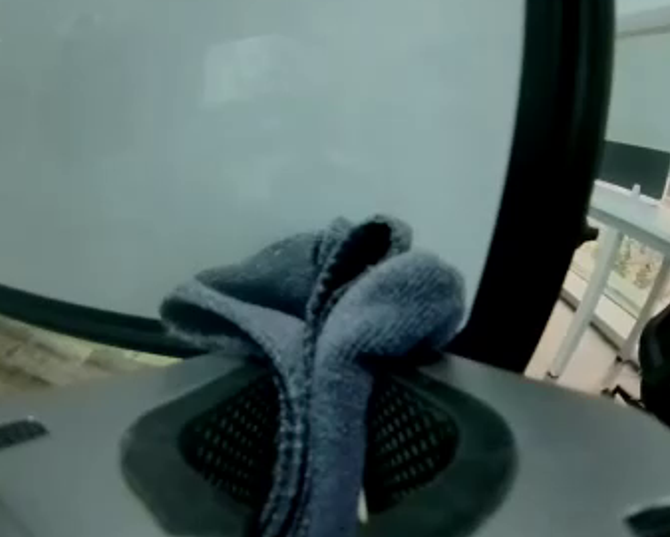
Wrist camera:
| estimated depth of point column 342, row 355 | 8.2 cm. |
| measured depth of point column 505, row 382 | 7.5 cm. |
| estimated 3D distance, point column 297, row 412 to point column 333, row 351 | 2.0 cm. |
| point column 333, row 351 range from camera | 8.2 cm. |
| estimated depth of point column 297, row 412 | 8.1 cm. |
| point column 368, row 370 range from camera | 8.6 cm. |
